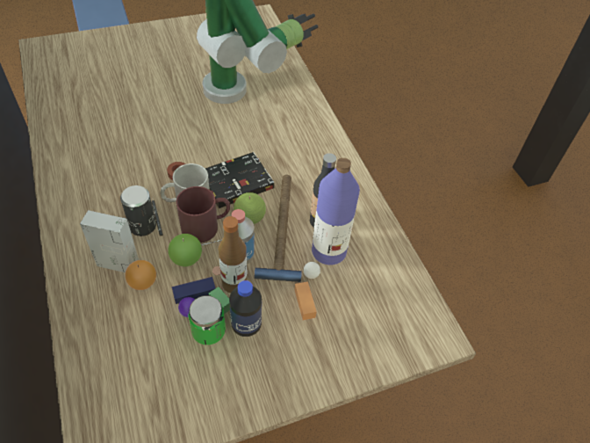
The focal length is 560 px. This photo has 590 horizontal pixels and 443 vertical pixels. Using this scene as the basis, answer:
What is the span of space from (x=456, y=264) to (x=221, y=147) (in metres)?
1.32

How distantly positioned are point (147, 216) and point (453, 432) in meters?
1.36

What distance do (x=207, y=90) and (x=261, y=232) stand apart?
53.9 centimetres

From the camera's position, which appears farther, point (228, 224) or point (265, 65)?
point (265, 65)

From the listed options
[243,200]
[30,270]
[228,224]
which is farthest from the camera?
[30,270]

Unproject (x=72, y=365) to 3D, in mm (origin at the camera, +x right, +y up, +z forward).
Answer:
(-465, -300, 1182)

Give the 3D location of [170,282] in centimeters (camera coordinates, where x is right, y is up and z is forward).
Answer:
(-29.0, -14.3, 131.7)

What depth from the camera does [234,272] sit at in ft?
4.05

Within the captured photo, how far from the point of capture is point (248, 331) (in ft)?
4.01

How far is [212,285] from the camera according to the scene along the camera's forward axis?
4.236 ft

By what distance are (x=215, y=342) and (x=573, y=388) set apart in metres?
1.58

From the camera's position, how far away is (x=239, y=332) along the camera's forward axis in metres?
1.23

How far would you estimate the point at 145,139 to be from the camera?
5.267 feet

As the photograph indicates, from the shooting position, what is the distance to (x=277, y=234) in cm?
139.9

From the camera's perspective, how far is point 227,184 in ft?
4.86

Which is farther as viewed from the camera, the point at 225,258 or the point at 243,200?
the point at 243,200

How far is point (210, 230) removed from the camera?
4.503 ft
